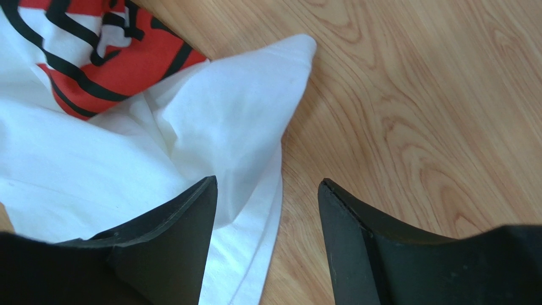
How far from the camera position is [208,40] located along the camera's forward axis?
17.7 cm

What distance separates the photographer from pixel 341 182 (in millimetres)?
180

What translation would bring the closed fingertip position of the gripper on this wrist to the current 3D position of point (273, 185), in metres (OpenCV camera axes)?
(0.005, 0.006, 0.038)

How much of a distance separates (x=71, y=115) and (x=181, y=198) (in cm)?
10.7

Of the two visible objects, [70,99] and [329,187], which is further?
[70,99]

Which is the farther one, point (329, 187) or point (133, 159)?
point (133, 159)

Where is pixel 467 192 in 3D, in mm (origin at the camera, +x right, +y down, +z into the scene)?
(123, 25, 166)

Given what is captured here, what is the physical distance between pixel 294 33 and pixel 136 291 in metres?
0.155

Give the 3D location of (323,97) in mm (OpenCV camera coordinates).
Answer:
(35, -34, 171)

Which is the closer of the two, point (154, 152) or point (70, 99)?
point (70, 99)

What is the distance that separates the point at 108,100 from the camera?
0.159 metres

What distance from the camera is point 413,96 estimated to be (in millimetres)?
161

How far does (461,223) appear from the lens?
17.0 centimetres

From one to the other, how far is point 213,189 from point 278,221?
0.231 ft

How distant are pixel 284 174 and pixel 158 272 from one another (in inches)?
4.79

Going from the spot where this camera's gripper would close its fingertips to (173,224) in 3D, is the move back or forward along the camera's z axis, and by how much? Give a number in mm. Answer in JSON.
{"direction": "back", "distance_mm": 64}

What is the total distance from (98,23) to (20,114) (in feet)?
0.274

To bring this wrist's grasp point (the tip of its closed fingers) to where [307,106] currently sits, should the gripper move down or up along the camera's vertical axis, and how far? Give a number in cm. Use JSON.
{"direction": "up", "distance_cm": 4.6}

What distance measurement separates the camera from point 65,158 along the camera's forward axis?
0.190 metres

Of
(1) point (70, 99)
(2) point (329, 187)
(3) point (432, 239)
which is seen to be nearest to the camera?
(3) point (432, 239)

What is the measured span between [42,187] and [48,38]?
0.132m

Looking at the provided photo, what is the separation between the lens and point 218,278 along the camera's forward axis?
0.213 metres

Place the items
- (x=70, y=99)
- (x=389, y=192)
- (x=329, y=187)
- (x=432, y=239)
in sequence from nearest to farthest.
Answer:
(x=432, y=239) < (x=329, y=187) < (x=70, y=99) < (x=389, y=192)

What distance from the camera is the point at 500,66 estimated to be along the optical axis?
5.90 inches

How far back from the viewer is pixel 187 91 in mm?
163

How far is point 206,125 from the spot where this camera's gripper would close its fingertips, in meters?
0.053

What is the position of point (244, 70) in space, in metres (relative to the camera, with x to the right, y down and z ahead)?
(-0.013, -0.047, 0.157)
